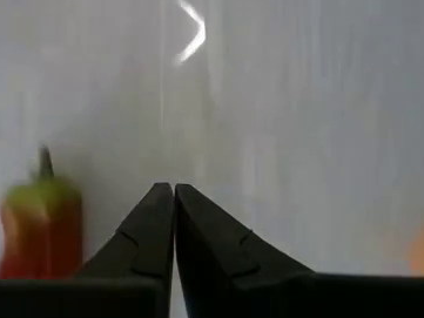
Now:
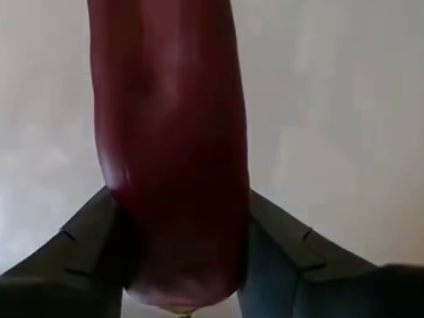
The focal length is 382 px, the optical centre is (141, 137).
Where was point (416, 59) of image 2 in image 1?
[304, 200]
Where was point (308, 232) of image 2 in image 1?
on the gripper
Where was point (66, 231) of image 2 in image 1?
on the gripper
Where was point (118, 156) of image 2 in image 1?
moved
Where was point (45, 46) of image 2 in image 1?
out of view
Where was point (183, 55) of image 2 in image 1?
moved
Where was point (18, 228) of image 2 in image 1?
out of view
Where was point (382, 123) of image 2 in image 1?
hidden
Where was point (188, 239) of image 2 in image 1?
moved
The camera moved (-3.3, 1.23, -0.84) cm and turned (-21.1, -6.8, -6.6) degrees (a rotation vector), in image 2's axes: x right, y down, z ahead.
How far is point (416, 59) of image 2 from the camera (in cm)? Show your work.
In image 1: (304, 200)
Lens distortion: small
Without the rotation = (304, 200) rotated by (21.1, 6.8, 6.6) degrees = (360, 80)
Disparity in x = 360 − 416 = -56 px
Pixels from centre = 360 − 141 = 219 px
Depth = (focal length × move right − pixels from centre × move ahead) ÷ disparity = (382 × (-3.3) − 219 × (-0.84)) ÷ (-56) = (-1260.6 − (-183.96)) ÷ (-56) = -1076.64 ÷ (-56) = 19.2 cm
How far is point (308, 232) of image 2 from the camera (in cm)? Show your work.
In image 1: it moves with the camera, so can't triangulate
Estimated depth ≈ 7.5 cm
